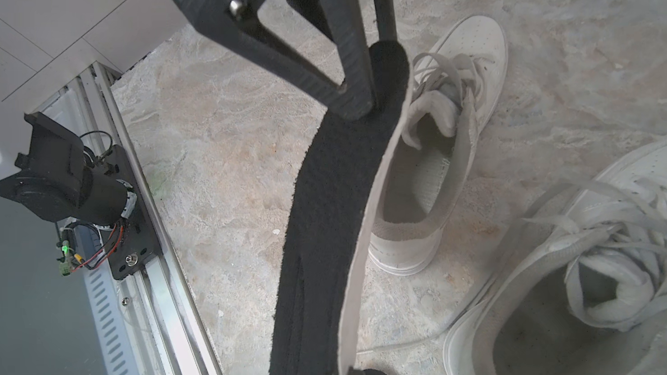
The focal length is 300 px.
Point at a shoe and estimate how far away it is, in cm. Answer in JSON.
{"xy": [441, 112], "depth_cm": 24.8}
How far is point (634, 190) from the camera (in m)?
0.228
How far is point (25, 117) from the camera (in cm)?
32.4
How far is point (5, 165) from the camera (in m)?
0.295
